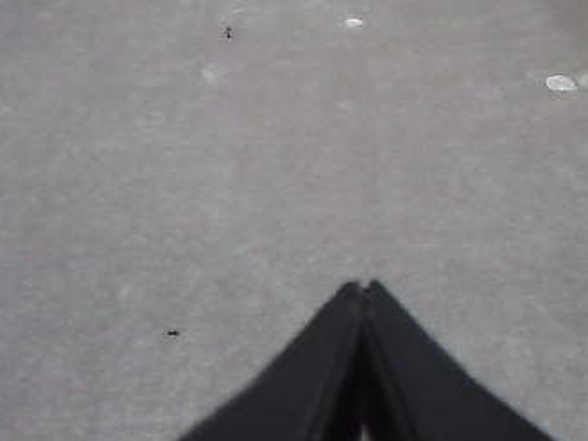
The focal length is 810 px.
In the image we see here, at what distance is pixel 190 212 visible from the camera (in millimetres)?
351

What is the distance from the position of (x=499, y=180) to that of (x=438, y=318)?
0.091 m

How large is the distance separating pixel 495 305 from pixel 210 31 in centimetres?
27.2

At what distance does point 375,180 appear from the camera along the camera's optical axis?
0.362 m

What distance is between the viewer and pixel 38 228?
34.6 centimetres

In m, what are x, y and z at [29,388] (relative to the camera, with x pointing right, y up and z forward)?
(-0.086, -0.054, 0.282)

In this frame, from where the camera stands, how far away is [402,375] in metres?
0.098

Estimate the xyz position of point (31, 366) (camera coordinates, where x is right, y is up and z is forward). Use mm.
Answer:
(-88, -48, 289)

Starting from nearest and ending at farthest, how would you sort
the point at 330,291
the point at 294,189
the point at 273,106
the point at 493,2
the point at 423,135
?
the point at 330,291
the point at 294,189
the point at 423,135
the point at 273,106
the point at 493,2

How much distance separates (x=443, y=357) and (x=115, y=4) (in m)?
0.471

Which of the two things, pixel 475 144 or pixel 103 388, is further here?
pixel 475 144

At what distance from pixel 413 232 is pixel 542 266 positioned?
2.09 inches

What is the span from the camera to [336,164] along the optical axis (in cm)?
37.4

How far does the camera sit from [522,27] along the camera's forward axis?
0.482 metres

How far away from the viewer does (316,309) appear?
0.302 m

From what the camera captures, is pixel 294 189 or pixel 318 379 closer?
pixel 318 379

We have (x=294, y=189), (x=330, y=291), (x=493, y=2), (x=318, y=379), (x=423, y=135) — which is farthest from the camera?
(x=493, y=2)

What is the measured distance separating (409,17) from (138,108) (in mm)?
185

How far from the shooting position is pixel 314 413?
0.297 ft

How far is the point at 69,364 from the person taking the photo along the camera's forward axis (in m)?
0.288

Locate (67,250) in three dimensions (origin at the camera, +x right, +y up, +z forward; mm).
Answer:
(-90, -11, 335)

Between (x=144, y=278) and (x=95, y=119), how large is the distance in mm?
126

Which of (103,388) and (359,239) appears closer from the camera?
(103,388)
